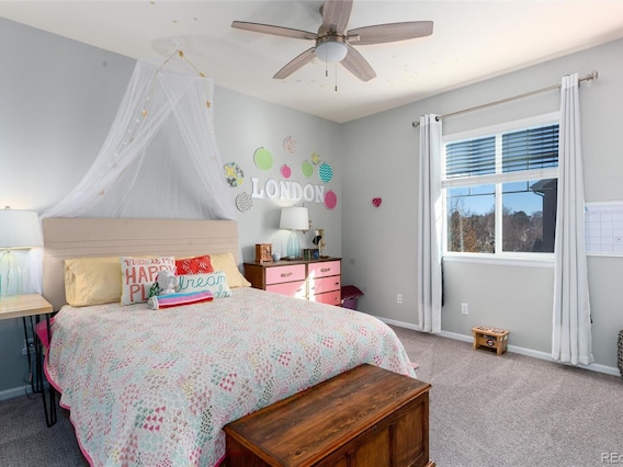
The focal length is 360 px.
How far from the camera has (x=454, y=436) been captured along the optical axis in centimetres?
213

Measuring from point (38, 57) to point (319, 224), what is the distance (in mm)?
3352

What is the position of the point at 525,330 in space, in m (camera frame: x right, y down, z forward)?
(2.14, 0.97, 3.52)

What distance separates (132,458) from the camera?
1.30m

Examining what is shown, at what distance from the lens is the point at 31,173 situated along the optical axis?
113 inches

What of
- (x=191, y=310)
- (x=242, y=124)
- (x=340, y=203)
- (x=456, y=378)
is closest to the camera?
(x=191, y=310)

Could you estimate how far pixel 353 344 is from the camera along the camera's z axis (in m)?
2.02

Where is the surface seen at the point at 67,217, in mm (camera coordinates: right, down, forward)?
(-1932, -126, 2906)

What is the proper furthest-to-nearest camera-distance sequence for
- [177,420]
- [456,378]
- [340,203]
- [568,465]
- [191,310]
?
[340,203] → [456,378] → [191,310] → [568,465] → [177,420]

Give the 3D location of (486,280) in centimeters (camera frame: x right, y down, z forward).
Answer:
(189, 50, 382)

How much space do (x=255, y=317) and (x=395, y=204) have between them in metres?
2.93

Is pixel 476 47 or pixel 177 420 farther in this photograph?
pixel 476 47

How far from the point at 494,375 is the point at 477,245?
58.8 inches

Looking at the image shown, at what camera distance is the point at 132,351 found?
5.49 ft

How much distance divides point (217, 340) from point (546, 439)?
1.99 metres

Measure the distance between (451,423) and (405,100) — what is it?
3541 millimetres

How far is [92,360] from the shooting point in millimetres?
1770

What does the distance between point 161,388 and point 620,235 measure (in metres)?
3.57

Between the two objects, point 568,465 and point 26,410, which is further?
point 26,410

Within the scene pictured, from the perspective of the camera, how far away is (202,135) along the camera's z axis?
3352 mm

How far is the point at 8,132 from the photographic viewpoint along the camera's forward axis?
277 centimetres

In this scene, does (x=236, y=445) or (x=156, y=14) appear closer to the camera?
(x=236, y=445)

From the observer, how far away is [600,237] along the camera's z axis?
9.96ft
